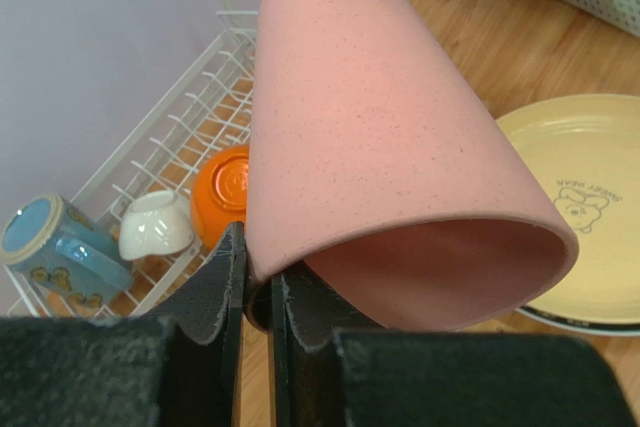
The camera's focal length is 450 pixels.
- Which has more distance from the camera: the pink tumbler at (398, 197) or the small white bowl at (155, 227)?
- The small white bowl is farther.
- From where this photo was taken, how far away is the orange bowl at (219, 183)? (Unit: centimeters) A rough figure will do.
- Its depth is about 41 centimeters.
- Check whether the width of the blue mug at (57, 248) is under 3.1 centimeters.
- Nope.
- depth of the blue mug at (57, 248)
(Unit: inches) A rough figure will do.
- Estimated at 17 inches.
